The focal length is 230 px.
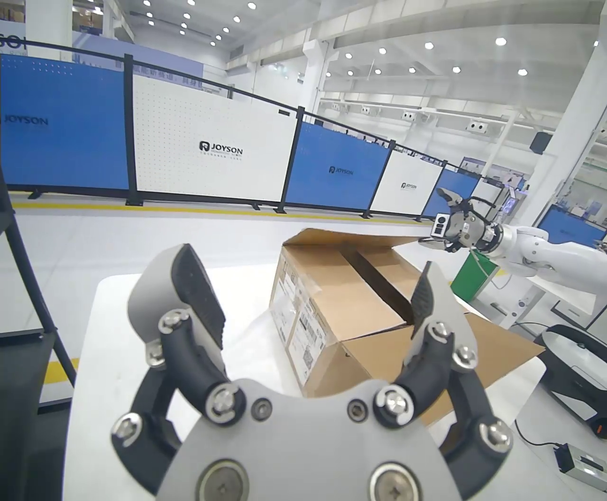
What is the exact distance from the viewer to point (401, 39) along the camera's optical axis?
5242mm

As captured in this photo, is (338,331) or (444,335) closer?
(444,335)

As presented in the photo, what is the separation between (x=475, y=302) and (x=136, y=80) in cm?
352.1

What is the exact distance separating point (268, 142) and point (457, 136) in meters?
5.610

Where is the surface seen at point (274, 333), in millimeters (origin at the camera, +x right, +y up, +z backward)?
(-72, -169, -464)

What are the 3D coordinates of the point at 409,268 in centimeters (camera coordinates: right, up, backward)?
(23.2, -4.0, -52.3)

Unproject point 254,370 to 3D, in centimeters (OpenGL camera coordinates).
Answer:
(-9.4, -20.7, -38.6)

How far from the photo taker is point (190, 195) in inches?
92.73

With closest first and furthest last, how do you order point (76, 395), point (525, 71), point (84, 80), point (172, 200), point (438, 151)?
1. point (76, 395)
2. point (84, 80)
3. point (172, 200)
4. point (525, 71)
5. point (438, 151)

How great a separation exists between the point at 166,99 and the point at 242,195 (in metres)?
1.092

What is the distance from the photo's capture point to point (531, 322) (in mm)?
1916

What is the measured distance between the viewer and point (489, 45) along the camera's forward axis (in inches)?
166.14

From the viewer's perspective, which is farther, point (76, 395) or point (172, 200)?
point (172, 200)

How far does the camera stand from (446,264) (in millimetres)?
2869

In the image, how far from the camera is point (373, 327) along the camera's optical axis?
1.043 ft

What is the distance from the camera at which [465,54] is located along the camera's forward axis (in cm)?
475.0

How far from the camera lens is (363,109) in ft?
22.170

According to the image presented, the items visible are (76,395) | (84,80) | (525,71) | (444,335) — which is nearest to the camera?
(444,335)

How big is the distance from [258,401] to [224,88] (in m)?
2.678

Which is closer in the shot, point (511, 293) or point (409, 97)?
point (511, 293)

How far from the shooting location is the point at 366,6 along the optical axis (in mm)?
4971

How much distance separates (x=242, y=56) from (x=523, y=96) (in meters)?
7.397

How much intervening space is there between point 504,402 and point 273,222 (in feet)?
7.880
